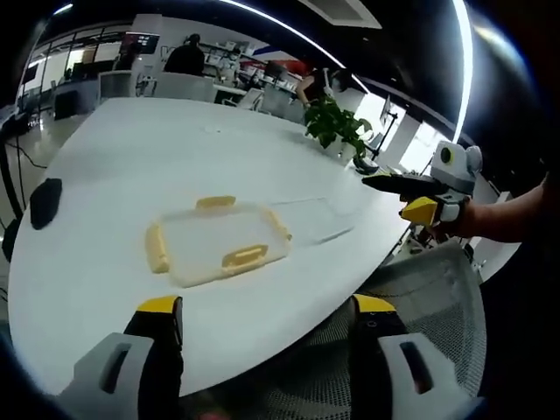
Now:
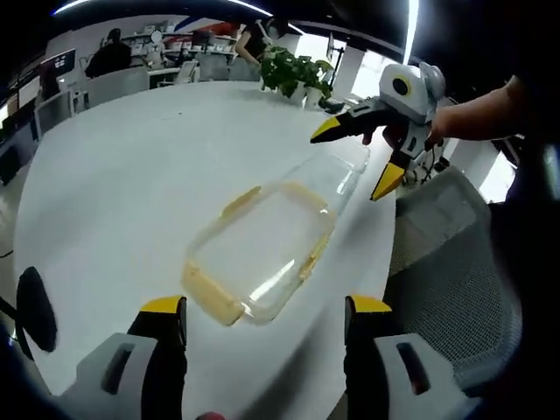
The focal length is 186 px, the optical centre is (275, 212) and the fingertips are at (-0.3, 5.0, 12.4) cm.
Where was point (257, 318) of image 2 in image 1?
[174, 279]
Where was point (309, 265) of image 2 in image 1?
[235, 266]
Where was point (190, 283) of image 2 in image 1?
[149, 233]
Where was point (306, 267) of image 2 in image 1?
[232, 265]
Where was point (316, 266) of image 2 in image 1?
[247, 273]
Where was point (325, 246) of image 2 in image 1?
[263, 261]
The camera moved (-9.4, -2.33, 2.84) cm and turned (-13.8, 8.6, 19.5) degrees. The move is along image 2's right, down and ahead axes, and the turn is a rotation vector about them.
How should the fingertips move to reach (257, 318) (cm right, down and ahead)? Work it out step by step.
Same point in image 1: (174, 279)
Lens distortion: too large to triangulate
Estimated depth ≈ 13.9 cm
Right of the camera ≈ -1.5 cm
Down from the camera ≈ 9.0 cm
Offset = (right, down, depth) − fingertips = (-1.5, 9.0, 13.9) − (-0.3, 5.0, 12.4) = (-1.2, 4.0, 1.5) cm
Between the fingers? no
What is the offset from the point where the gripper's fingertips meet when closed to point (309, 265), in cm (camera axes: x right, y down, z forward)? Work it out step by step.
Same point in image 1: (235, 266)
Lens distortion: small
Corrected for the turn = (235, 266) rotated by (13.8, -8.6, -19.5) degrees = (221, 236)
Parallax in x = 221 − 309 = -88 px
Pixels from centre = 221 − 275 = -54 px
Depth = (focal length × move right − pixels from centre × move ahead) / parallax = (186 × (-9.4) − (-54) × 2.84) / (-88) = (-1748.4 − (-153.36)) / (-88) = -1595.04 / (-88) = 18.1 cm
Right of the camera ≈ 3.4 cm
Down from the camera ≈ 5.4 cm
Offset = (right, down, depth) − fingertips = (3.4, 5.4, 18.1) − (-0.3, 5.0, 12.4) = (3.7, 0.4, 5.7) cm
Between the fingers? no
